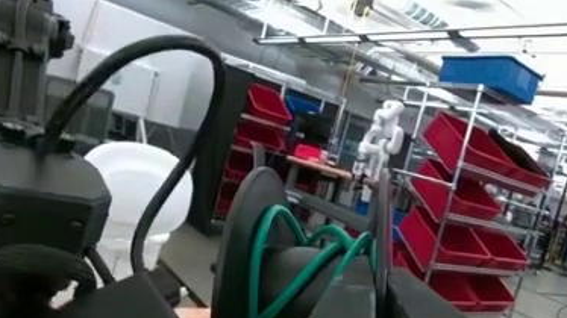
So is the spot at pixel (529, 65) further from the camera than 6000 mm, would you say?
Nope.
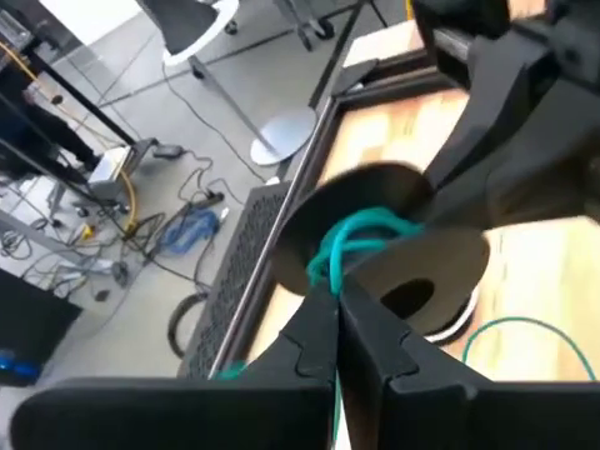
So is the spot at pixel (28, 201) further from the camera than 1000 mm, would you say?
Yep.
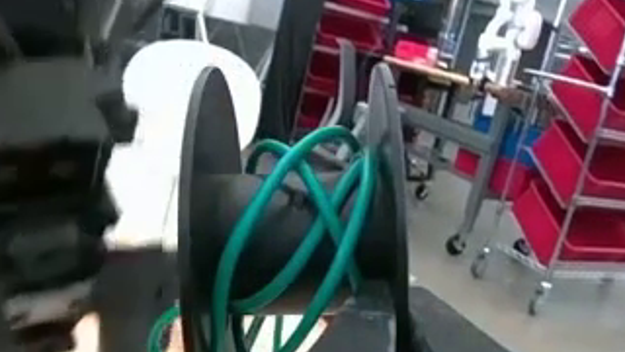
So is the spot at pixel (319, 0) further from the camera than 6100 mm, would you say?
Nope.
